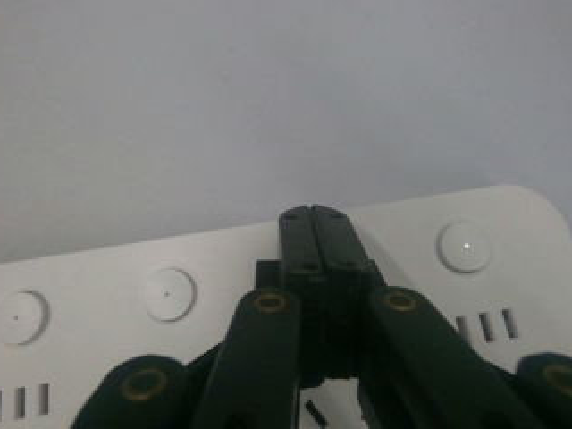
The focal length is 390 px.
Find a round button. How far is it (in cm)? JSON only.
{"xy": [463, 245], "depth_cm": 10.9}
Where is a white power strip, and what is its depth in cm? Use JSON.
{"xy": [11, 335], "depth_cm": 10.6}
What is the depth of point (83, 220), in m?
0.147
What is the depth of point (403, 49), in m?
0.164
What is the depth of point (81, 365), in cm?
10.5
